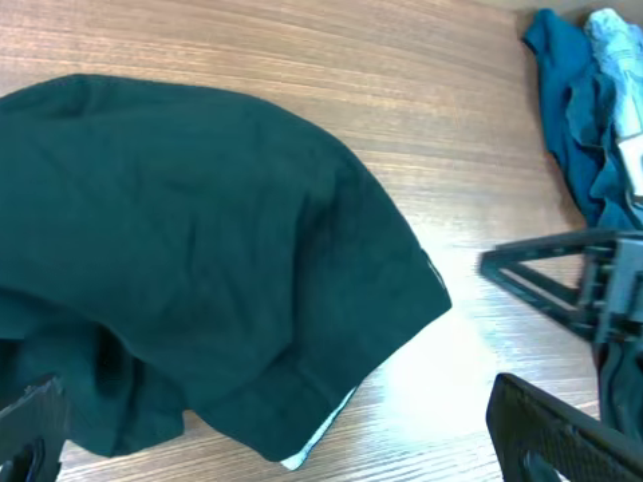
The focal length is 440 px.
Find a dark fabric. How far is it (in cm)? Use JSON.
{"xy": [578, 91], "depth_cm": 53.0}
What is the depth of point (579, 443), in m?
0.07
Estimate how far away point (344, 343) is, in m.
0.34
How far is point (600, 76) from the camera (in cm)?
54.3
